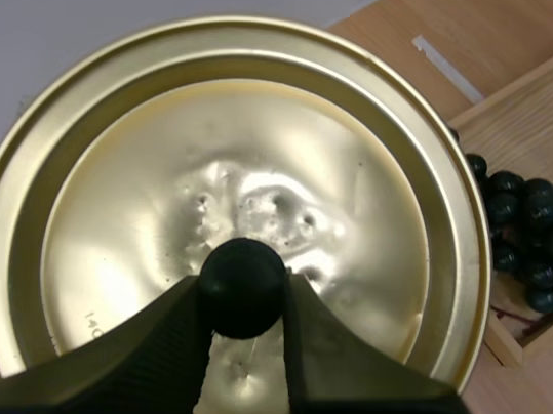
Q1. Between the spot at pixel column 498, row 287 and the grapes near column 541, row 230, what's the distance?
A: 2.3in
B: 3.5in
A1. A

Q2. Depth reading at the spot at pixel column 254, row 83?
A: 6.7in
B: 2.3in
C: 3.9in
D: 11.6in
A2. A

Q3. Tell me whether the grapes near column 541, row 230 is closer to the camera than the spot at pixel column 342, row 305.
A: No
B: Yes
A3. A

